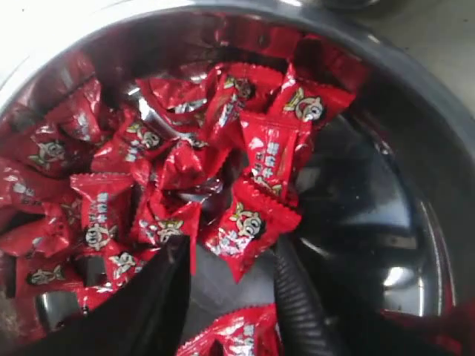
what's the forward distance to the red candy at [251, 225] from the fingertips along the approach axis
Answer:
~2.0 centimetres.
In the gripper's own frame, what is the left/right and up/down move toward the red candy at [251, 225]?
Answer:
Right: 0.6 centimetres, up: 0.1 centimetres.
